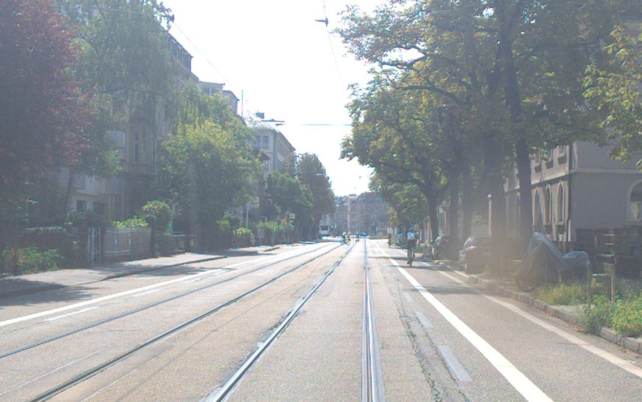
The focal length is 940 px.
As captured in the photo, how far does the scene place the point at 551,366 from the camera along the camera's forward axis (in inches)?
437

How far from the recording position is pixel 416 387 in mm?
9420

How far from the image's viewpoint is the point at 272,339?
1382 cm

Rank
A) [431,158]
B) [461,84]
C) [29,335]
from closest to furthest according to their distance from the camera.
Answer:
1. [29,335]
2. [461,84]
3. [431,158]

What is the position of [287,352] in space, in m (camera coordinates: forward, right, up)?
(12.12, -0.42, -1.86)

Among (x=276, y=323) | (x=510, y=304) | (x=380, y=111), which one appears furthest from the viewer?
(x=380, y=111)

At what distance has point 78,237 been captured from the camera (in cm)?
3990

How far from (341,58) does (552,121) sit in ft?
27.0

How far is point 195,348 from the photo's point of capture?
12.5 meters

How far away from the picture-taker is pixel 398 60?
113 feet

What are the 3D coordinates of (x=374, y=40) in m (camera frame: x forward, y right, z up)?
(32.47, 1.87, 5.26)

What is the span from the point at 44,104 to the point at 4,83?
1135mm

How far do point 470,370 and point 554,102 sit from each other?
2154 cm

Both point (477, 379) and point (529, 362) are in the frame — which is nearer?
point (477, 379)

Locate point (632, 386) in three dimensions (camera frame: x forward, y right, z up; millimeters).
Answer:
(9890, 3373, -1903)

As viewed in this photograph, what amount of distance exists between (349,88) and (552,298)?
32044 mm

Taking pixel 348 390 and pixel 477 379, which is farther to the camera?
pixel 477 379

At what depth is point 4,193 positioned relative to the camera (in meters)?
27.8

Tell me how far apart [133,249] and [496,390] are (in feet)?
123

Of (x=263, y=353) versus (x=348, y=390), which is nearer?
(x=348, y=390)

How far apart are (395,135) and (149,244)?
14959 millimetres

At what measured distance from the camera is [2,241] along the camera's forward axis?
28850 millimetres

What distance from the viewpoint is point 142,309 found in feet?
62.4
